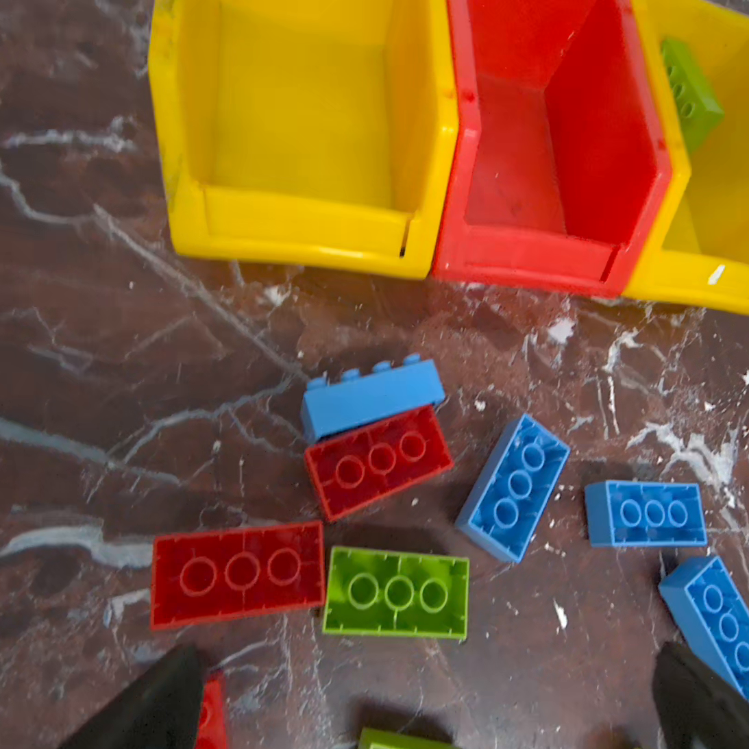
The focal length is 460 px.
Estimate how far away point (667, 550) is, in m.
0.277
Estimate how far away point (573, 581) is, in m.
0.253
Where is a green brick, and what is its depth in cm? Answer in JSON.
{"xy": [395, 595], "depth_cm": 20.8}
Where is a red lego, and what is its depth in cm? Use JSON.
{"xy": [390, 455], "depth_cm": 21.8}
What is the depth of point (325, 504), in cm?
20.0
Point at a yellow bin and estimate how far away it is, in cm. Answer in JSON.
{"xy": [303, 95], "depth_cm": 27.5}
